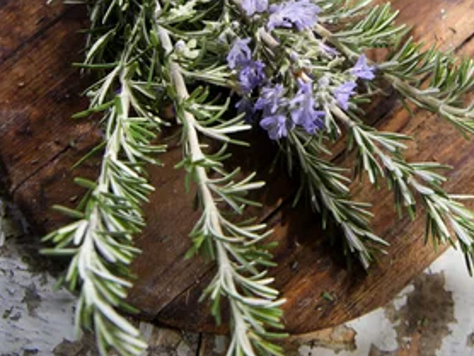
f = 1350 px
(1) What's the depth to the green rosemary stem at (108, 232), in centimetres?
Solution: 44.7 cm
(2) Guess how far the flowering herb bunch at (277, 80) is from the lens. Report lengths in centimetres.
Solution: 49.9 cm
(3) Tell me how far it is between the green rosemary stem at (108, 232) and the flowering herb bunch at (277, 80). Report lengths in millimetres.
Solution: 89 mm
